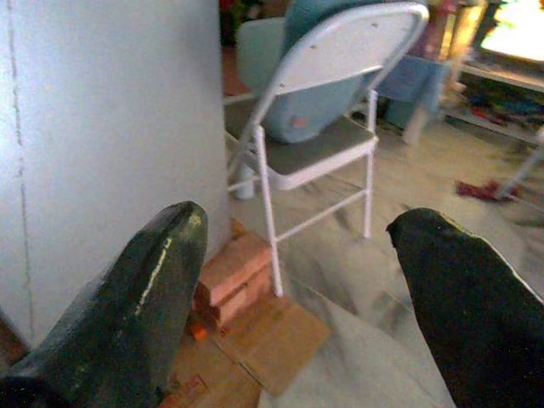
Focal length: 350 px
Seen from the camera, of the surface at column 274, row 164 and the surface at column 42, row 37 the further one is the surface at column 274, row 164.
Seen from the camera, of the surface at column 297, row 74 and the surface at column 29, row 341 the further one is the surface at column 297, row 74.
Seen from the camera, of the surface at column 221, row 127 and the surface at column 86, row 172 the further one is the surface at column 221, row 127.
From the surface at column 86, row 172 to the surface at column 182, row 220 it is 47.3 centimetres.
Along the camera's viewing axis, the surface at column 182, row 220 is 8.5 centimetres out.
